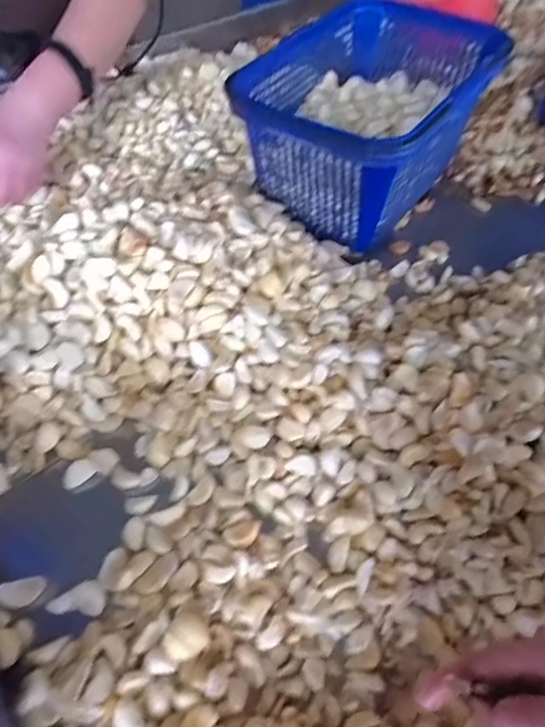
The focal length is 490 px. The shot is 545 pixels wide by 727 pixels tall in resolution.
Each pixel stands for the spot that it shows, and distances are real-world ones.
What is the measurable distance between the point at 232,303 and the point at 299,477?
0.187 metres

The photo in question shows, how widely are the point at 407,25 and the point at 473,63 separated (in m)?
0.106

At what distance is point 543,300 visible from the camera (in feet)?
1.883

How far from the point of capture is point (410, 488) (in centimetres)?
44.3

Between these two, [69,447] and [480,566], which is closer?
[480,566]

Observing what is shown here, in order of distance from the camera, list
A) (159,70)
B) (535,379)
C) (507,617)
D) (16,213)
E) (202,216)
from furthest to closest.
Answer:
(159,70) → (16,213) → (202,216) → (535,379) → (507,617)

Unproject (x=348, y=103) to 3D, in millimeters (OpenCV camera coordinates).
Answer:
(97, -331, 634)

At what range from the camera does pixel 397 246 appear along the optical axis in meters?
0.665

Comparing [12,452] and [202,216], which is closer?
[12,452]

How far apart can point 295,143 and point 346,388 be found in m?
0.278

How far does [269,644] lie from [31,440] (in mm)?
286

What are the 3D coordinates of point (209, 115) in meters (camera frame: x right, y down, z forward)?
(-0.094, -0.368, 0.739)

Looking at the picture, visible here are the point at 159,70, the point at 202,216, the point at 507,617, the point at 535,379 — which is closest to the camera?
the point at 507,617

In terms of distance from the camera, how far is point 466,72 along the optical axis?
2.205 feet

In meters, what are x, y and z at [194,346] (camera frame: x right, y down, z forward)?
(-0.078, -0.017, 0.491)

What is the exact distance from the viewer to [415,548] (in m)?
0.429

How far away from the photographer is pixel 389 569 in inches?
16.20

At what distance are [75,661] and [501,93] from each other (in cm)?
86.3

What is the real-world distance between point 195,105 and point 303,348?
47.4 centimetres

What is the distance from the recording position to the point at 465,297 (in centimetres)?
59.6

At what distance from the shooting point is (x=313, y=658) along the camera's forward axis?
374mm

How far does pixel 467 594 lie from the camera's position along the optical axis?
0.405m

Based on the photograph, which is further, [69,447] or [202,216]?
[202,216]
